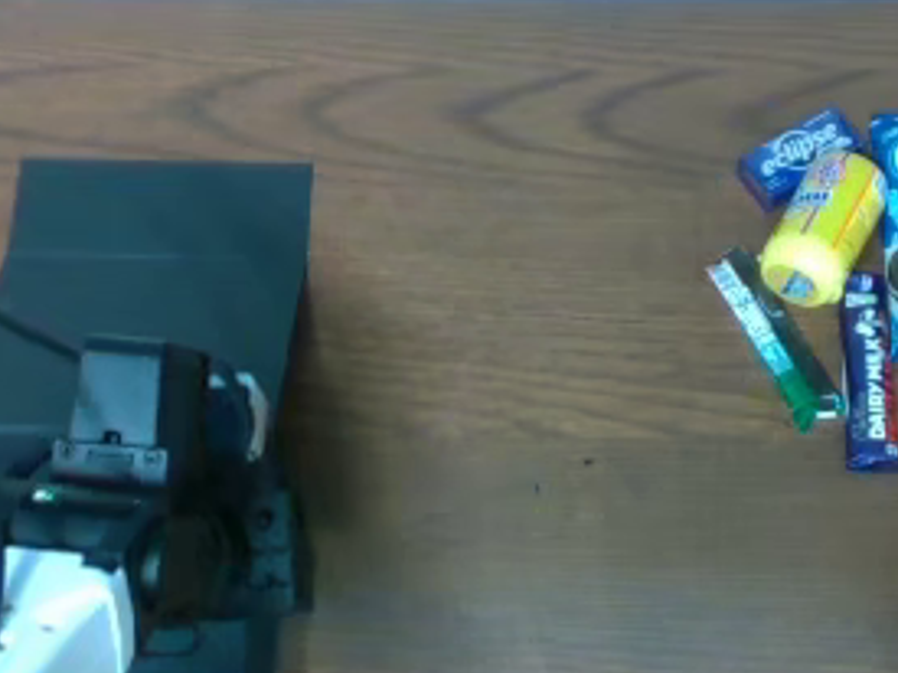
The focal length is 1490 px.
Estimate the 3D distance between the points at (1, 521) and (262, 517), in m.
0.193
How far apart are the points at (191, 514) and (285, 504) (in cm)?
5.8
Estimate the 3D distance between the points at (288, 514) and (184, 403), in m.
0.104
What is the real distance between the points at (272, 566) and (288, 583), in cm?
1.2
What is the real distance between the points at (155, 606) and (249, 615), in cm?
15.8
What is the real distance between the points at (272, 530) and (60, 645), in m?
0.235
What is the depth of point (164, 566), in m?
0.621
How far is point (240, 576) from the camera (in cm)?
76.0
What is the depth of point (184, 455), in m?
0.684
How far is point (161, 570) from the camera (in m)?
0.616
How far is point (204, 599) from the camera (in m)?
0.730
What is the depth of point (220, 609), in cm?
76.9
